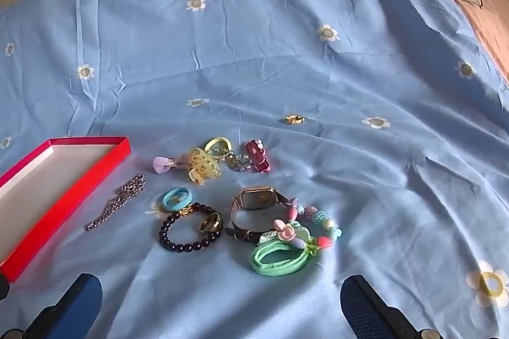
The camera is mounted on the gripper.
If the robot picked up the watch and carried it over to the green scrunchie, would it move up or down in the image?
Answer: down
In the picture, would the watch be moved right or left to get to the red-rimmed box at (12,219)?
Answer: left
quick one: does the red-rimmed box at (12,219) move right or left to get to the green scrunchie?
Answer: right
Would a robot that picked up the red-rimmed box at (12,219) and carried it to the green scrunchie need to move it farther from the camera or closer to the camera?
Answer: closer
